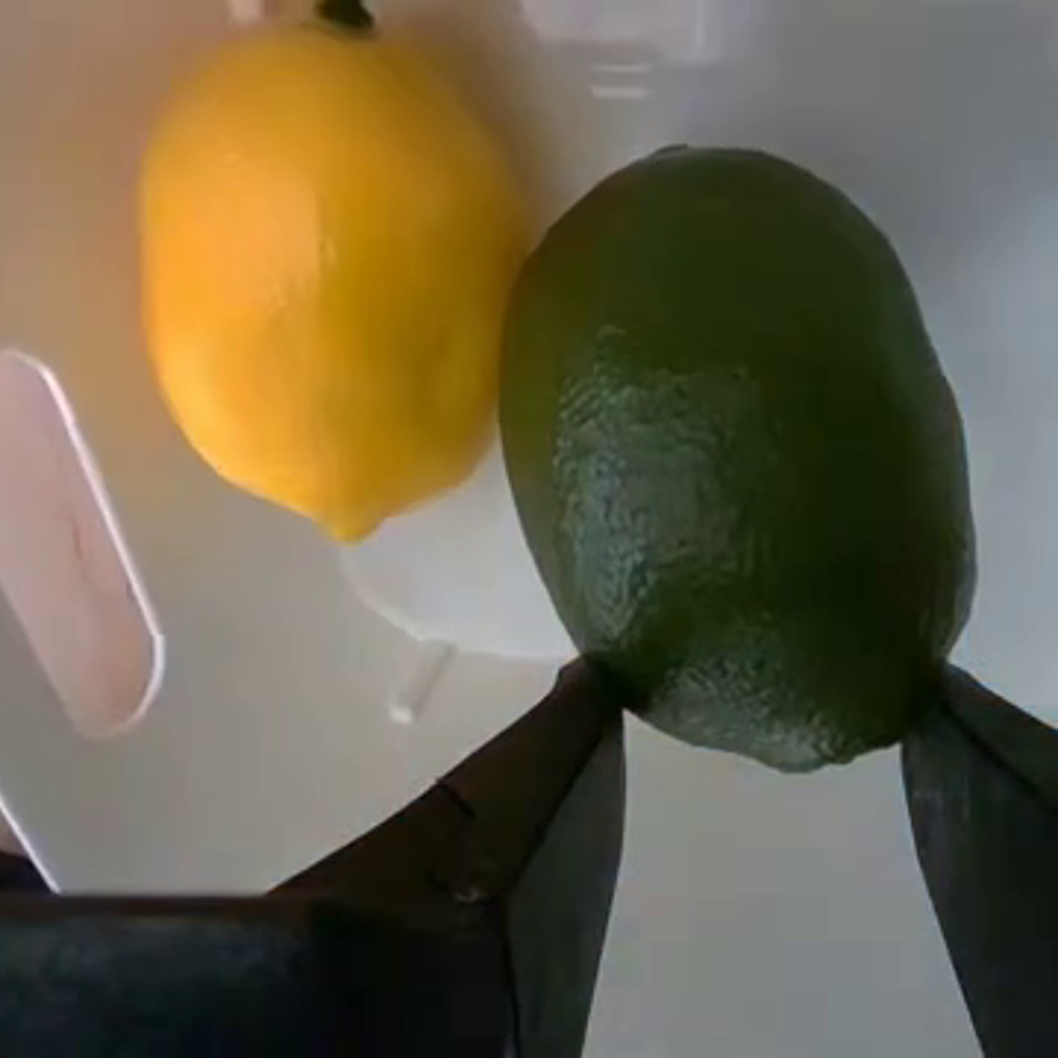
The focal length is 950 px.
Is the dark green pebbly oval avocado too wide for fingers limited to a 0.06m opening? Answer yes or no.
no
Does the dark green pebbly oval avocado need to be pushed right or left to be horizontally centred in the photo?
left
